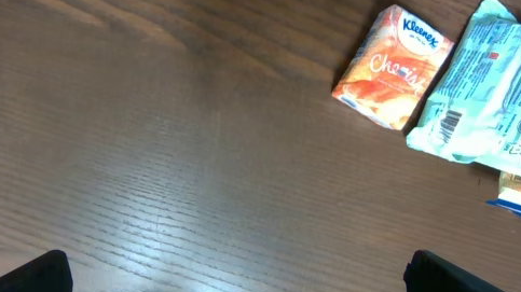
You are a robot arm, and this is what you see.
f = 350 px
Question: 2.1 centimetres wide hole, the orange Kleenex pack pass or not
True or false?
Answer: false

Question: How far from the green packet at (x=474, y=124) is the orange Kleenex pack at (x=403, y=51)?
Answer: 7 centimetres

